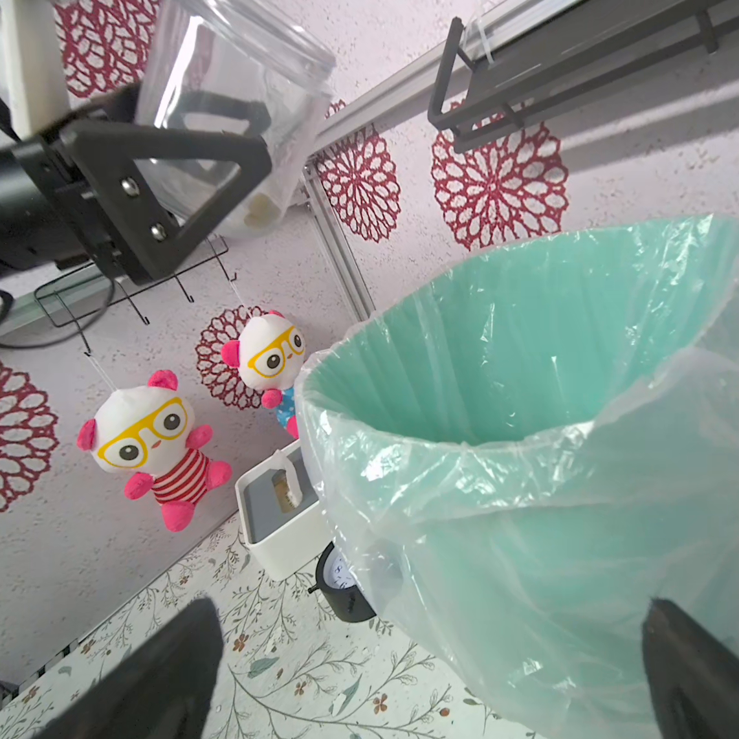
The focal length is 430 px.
> For lining up with the teal bin located at x=578, y=430, which lateral direction is correct for the gripper?
a) right
b) left
a)
> From the camera's view, to reach the teal bin located at x=578, y=430, which way must the jar located at x=237, y=71 travel horizontally?
a) right
b) left
a)
> Which way in the image should the gripper move, vertically, to close in on the teal bin located at x=578, y=430? Select up or down.
a) down
b) up
b)
